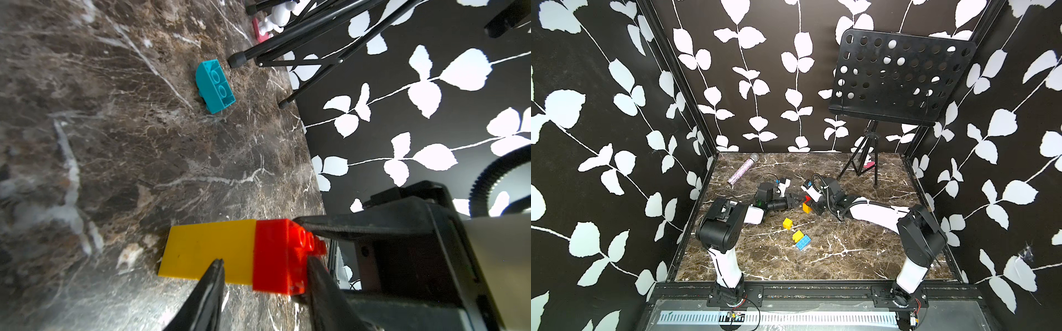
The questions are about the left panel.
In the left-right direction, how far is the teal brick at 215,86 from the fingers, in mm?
The side-to-side move that centers the gripper on the teal brick at 215,86 is 52 millimeters left.

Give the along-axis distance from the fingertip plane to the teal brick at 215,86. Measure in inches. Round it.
Projected onto the approach axis, the distance from the fingertips to the teal brick at 215,86 comes to 6 inches.

